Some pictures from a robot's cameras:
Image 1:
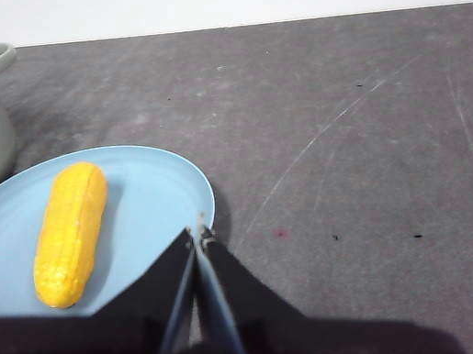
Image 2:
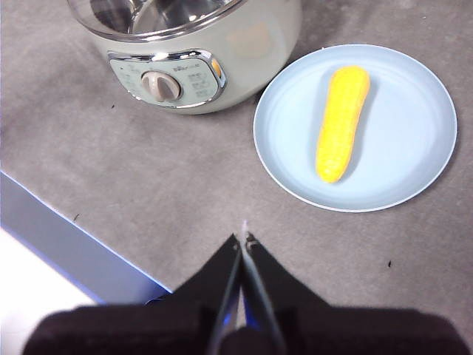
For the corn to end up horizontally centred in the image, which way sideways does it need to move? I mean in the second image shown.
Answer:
left
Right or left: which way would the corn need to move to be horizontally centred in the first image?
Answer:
right
